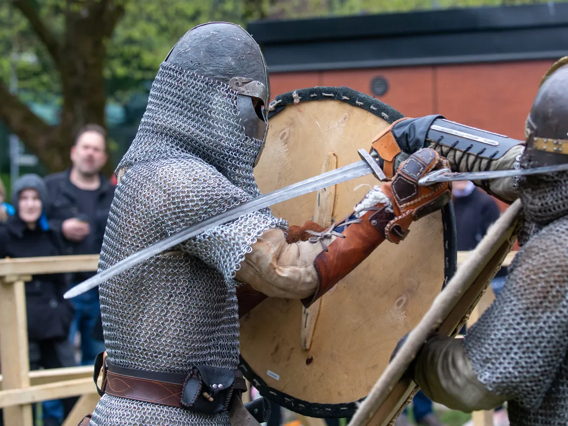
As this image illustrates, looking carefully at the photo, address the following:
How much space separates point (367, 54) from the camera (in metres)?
9.07

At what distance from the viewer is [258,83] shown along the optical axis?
9.39ft

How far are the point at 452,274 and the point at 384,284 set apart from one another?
317 mm

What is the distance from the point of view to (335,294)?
10.1ft

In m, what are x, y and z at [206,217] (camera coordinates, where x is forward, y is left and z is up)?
(2.56, 0.25, -0.01)

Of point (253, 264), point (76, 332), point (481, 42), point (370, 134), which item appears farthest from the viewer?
point (481, 42)

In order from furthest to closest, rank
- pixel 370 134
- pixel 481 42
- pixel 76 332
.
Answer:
pixel 481 42 > pixel 76 332 > pixel 370 134

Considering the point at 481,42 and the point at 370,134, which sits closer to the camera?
the point at 370,134

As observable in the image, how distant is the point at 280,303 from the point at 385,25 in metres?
6.45

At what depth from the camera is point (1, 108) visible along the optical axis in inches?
483

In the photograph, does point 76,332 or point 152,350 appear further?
point 76,332

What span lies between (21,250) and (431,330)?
13.4 feet

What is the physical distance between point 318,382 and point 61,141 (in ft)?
31.8

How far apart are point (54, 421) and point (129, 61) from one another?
45.4ft

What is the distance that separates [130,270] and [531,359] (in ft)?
4.44

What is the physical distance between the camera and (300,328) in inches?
123

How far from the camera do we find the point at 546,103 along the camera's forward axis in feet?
7.18

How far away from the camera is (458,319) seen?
8.36ft

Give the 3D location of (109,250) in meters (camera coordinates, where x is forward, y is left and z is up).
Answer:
(2.80, 0.62, -0.13)

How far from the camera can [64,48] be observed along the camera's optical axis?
1225 centimetres

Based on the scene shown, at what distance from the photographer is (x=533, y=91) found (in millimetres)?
8475

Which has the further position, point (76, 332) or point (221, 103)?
point (76, 332)

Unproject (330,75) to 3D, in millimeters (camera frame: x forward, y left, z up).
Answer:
(9176, -546, 1627)
